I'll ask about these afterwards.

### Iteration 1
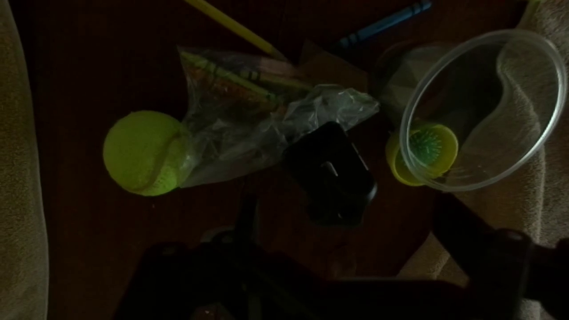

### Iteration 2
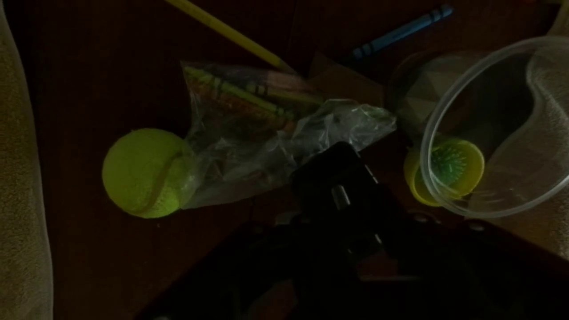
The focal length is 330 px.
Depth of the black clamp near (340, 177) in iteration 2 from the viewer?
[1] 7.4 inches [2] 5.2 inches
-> 1
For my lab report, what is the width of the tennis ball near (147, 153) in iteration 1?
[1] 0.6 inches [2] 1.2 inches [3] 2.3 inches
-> 3
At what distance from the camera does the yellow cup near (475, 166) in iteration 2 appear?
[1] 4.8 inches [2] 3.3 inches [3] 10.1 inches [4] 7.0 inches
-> 3
